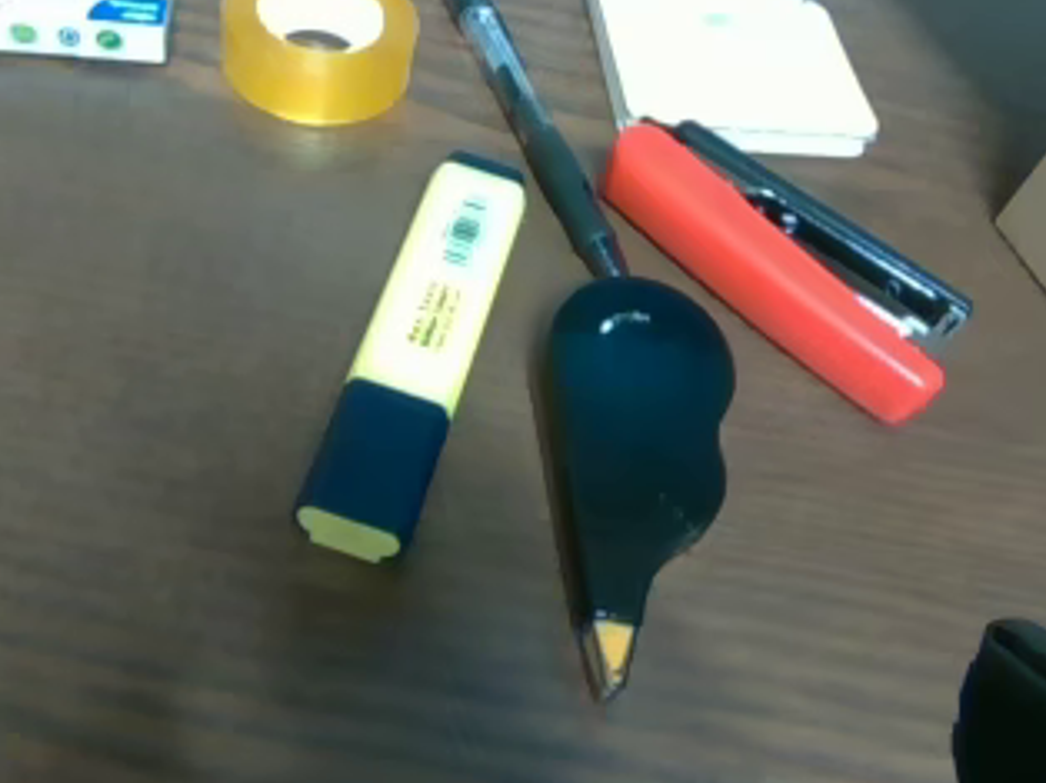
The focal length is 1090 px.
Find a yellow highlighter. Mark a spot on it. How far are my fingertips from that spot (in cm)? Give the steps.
Where the fingertips would meet: at (443, 678), depth ≈ 9.5 cm
Yellow highlighter: at (361, 498), depth ≈ 21.6 cm
Forward = object depth − fingertip depth = 21.6 − 9.5 = 12.1 cm
Right of the fingertips ≈ -1.8 cm
Down from the fingertips ≈ 0.7 cm
Straight-line distance = √(forward² + right² + down²) = √(12.1² + (-1.8)² + 0.7²) = 12.3 cm
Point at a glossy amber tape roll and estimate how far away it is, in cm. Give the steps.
Pixel: (318, 14)
Edge pixels: (224, 41), (414, 41)
Apparent size = 414 − 224 = 190 px
Real size ≈ 5.2 cm
Distance = focal length × real size ÷ apparent size = 1090 × 5.2 ÷ 190 = 29.8 cm
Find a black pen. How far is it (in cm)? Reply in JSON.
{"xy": [561, 178], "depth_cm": 29.5}
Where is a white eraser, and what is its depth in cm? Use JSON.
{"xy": [51, 8], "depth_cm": 29.2}
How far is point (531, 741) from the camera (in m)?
0.209
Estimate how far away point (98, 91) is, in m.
0.296
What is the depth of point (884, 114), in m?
0.353
